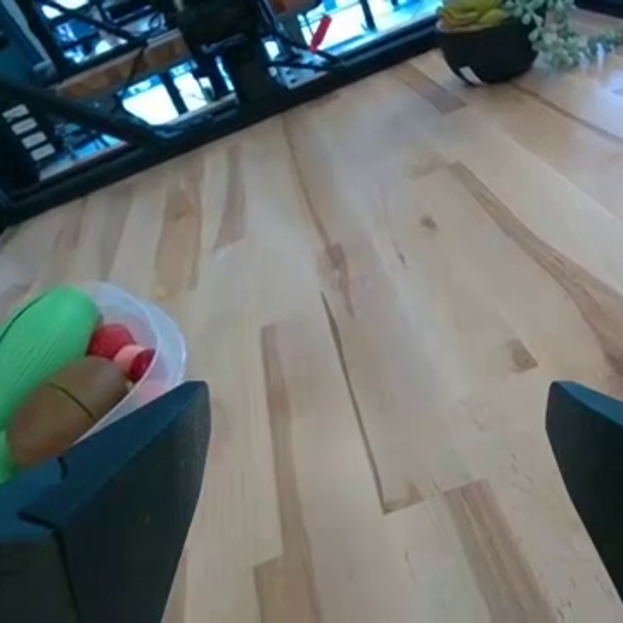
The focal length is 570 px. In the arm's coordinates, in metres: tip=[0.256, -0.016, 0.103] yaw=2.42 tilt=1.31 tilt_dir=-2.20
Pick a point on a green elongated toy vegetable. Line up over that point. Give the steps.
Green elongated toy vegetable: at (42, 338)
Where the gripper would land: below the image
Error right in the image ≈ -0.207 m
Error up in the image ≈ 0.164 m
Image right, in the arm's axes = (cos(yaw), sin(yaw)) = (cos(2.42), sin(2.42)) = (-0.751, 0.661)
Image up, in the arm's axes = (-sin(yaw), cos(yaw)) = (-0.661, -0.751)
Move = error right · image right + error up · image up = -0.207 · (-0.751, 0.661) + 0.164 · (-0.661, -0.751) = (0.047, -0.260) m
Goal = tip + move = (0.256, -0.016) + (0.047, -0.260) = (0.303, -0.276) m
Length of the move = √(0.047² + (-0.260)²) = 0.264 m
Lined up before the move (within 0.02 m)? 0.264 ≥ 0.02, so no
